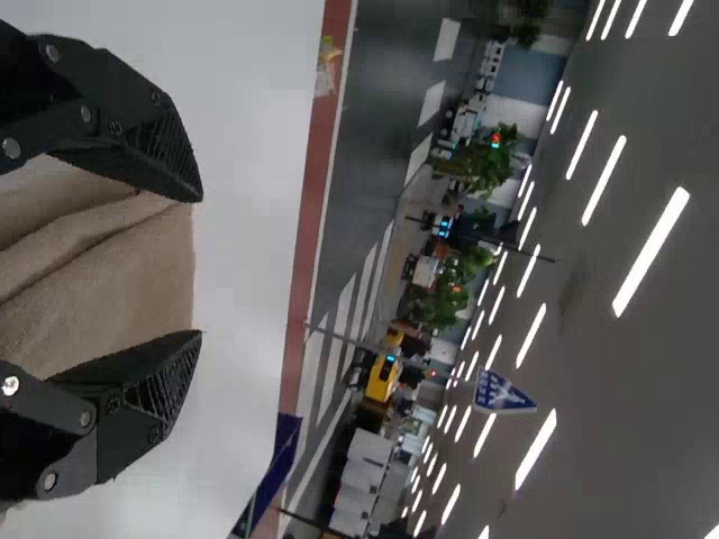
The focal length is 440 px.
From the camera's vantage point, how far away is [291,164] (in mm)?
597

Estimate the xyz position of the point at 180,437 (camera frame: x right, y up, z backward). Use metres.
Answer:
(-0.218, -0.211, -0.537)

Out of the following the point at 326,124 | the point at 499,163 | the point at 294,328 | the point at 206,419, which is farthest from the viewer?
the point at 499,163

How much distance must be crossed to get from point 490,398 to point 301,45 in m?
3.300

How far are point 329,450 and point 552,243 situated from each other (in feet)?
17.496

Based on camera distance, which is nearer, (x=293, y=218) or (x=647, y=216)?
(x=293, y=218)

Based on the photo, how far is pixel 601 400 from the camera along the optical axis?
3.977m

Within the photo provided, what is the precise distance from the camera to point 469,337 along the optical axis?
1225.8cm

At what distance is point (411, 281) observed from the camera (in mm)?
10100

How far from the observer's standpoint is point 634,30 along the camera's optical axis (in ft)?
22.138

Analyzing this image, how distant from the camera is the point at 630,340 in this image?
12.385ft

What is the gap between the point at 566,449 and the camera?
172.61 inches

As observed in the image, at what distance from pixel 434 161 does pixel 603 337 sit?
5.304 metres

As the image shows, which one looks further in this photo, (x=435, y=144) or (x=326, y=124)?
(x=435, y=144)

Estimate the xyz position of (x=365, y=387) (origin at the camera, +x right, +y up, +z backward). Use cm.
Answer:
(12.1, -215.3, -773.2)

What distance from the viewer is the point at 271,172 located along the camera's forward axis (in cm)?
54.9

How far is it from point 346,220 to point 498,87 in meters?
10.181

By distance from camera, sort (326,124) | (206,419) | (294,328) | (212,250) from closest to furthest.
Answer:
1. (212,250)
2. (206,419)
3. (326,124)
4. (294,328)

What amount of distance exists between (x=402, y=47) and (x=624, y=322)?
3394mm

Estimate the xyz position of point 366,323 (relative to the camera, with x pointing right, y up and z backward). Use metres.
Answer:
(0.135, -0.990, -7.442)

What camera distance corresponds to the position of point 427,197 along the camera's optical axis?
8.990 meters

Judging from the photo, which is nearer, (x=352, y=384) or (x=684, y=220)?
(x=684, y=220)

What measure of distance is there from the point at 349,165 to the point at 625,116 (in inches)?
169.88
